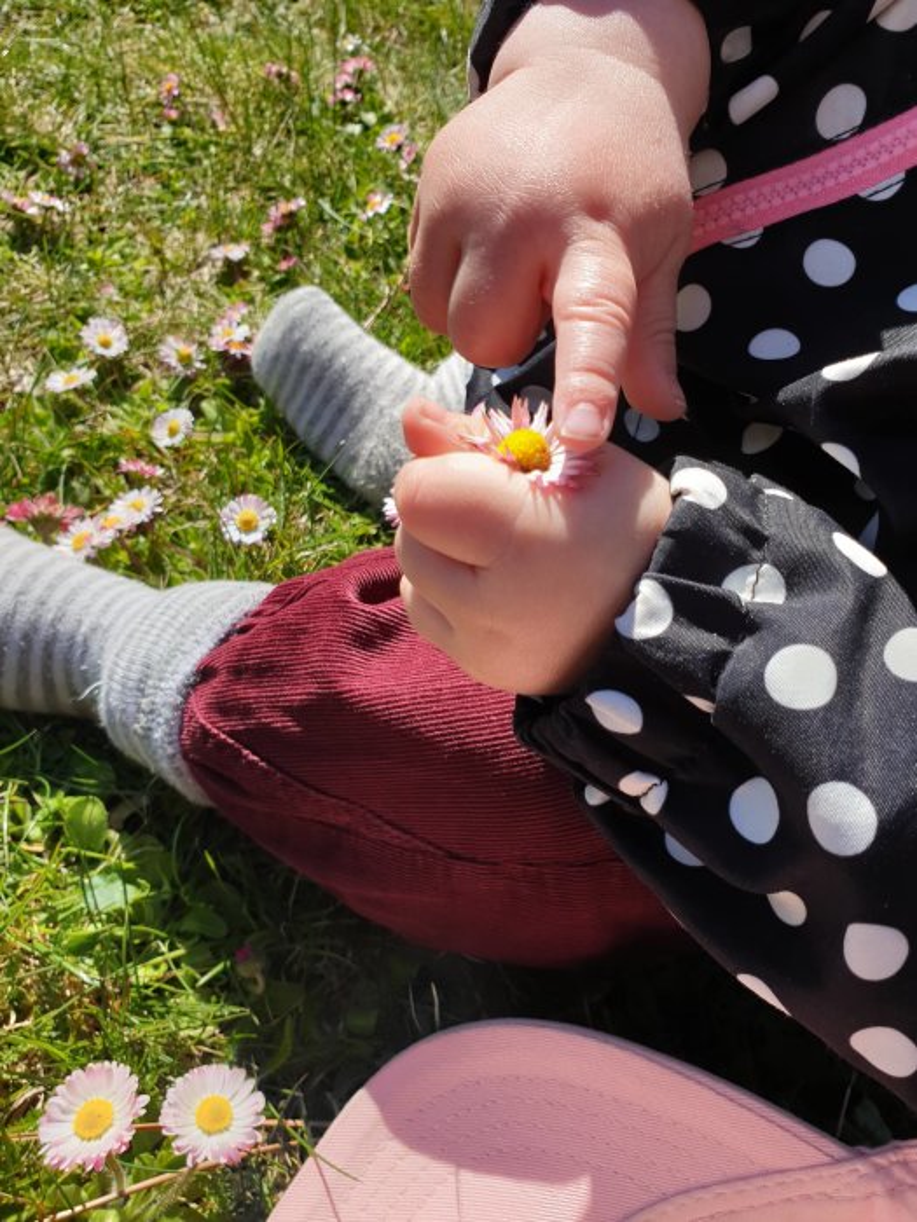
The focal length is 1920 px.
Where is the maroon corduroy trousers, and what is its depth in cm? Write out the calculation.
Pixel: (402, 779)
Opposite edges: (227, 639), (608, 950)
Size in pixels = sqrt((608 - 227)^2 + (950 - 639)^2) = 492 px
Physical size: about 12.3 cm
Depth = focal length * physical size / size in pixels = 1920 * 12.3 / 492 = 48.0 cm
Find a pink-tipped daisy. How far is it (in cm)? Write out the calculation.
Pixel: (528, 444)
Opposite edges: (472, 412), (587, 473)
Size in pixels = sqrt((587 - 472)^2 + (473 - 412)^2) = 130 px
Physical size: about 2.8 cm
Depth = focal length * physical size / size in pixels = 1920 * 2.8 / 130 = 41.4 cm
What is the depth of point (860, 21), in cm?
45.2
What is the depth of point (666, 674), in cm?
40.2
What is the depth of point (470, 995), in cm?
52.0
